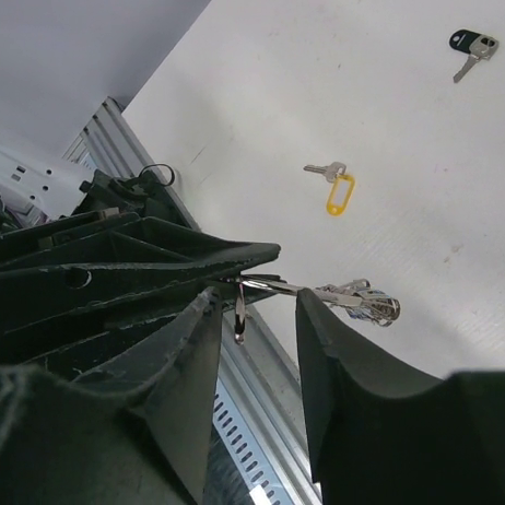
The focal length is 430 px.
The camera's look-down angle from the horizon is 55 deg.
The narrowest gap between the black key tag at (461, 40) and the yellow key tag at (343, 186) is 170 mm.
